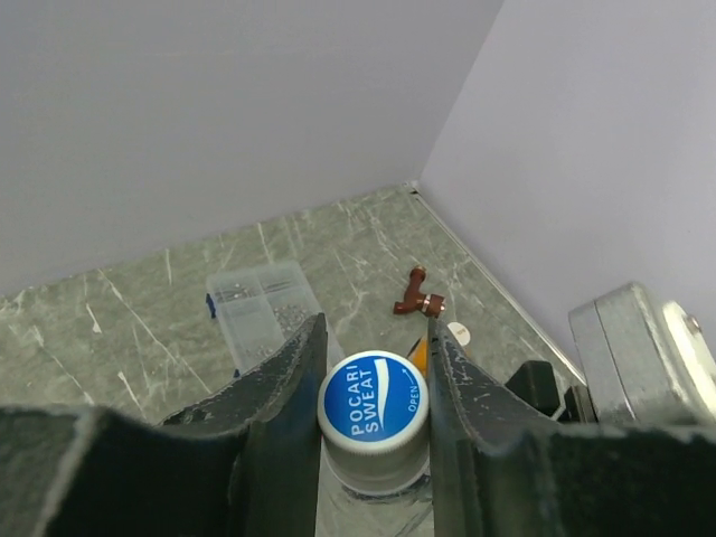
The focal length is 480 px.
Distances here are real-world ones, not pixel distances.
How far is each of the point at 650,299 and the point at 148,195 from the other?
0.636 meters

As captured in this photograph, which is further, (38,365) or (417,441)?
(38,365)

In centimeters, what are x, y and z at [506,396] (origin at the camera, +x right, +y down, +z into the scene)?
(2.7, 2.3, 8.5)

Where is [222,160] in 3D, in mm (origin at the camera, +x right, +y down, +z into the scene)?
(-183, -147, 678)

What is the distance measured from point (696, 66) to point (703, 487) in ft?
2.424

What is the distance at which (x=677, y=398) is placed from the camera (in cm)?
11.1

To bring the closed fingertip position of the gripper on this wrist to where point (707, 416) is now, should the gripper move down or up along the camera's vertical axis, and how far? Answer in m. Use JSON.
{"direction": "down", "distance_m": 0.018}

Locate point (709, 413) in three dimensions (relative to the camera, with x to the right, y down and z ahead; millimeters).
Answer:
(86, 36, 110)

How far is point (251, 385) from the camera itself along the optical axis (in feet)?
0.303

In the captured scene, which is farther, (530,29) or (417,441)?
(530,29)

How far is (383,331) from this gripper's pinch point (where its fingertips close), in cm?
60.8

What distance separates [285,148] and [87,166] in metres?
0.262

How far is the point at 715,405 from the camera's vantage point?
11.2 cm

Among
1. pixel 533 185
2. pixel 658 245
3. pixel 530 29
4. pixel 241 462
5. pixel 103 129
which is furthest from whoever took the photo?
pixel 533 185

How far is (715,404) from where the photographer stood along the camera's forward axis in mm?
112

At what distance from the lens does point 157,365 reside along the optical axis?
24.62 inches

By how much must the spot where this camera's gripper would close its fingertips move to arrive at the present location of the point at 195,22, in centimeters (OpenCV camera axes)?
(-17.5, -27.3, 36.6)

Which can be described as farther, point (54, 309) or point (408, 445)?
point (54, 309)

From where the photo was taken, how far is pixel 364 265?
2.712 ft

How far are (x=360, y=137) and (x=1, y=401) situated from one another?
0.591 meters

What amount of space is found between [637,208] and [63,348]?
0.797 m

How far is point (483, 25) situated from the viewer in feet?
2.538

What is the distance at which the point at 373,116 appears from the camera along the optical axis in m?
0.788

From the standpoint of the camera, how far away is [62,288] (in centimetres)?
65.7

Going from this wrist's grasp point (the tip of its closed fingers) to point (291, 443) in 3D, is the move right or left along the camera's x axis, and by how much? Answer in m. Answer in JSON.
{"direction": "left", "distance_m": 0.019}

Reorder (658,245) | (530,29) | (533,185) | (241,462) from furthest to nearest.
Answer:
1. (533,185)
2. (530,29)
3. (658,245)
4. (241,462)

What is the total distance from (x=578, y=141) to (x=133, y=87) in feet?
2.016
